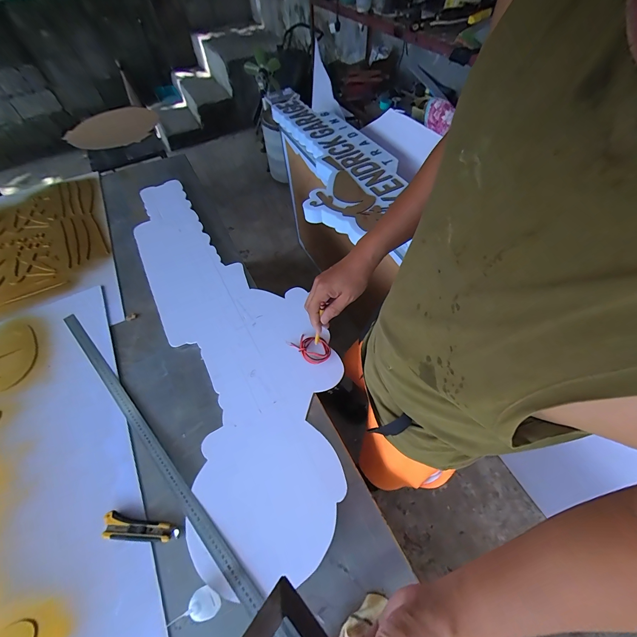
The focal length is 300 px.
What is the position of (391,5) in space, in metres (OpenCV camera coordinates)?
(0.339, -1.463, 1.399)

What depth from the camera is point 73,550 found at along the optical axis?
1.808 feet

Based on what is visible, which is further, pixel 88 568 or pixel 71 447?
pixel 71 447

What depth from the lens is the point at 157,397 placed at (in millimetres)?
723

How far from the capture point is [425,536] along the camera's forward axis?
1.152 metres

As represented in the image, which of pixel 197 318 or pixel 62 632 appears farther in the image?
pixel 197 318

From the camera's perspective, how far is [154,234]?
103.0 centimetres

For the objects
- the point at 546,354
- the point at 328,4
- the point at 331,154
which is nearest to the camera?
the point at 546,354

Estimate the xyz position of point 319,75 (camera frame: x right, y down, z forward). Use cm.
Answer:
(0.4, -150.1, 184.9)

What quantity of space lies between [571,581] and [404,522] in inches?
41.84

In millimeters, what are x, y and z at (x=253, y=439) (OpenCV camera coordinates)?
(-140, 259, 644)

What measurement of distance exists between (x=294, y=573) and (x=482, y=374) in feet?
1.651

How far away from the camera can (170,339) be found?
2.653 ft

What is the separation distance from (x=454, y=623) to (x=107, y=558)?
590 mm

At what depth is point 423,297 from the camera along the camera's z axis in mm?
346

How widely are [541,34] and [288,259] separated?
1.947 metres

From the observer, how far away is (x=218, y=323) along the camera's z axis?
0.821 m

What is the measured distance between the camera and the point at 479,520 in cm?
117.9

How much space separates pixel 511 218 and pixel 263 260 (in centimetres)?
200.4

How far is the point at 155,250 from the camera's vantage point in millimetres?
996

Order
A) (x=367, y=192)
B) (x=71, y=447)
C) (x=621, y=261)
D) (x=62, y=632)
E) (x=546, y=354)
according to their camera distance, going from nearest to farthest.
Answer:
(x=621, y=261)
(x=546, y=354)
(x=62, y=632)
(x=71, y=447)
(x=367, y=192)

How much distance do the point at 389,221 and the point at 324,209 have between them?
22.98 inches

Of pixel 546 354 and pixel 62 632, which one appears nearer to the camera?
pixel 546 354
